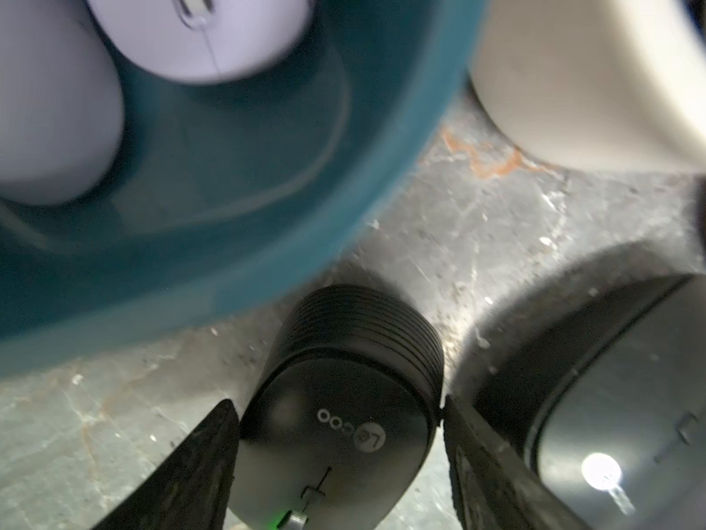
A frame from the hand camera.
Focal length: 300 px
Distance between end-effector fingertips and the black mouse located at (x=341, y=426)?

About 0.010 m.

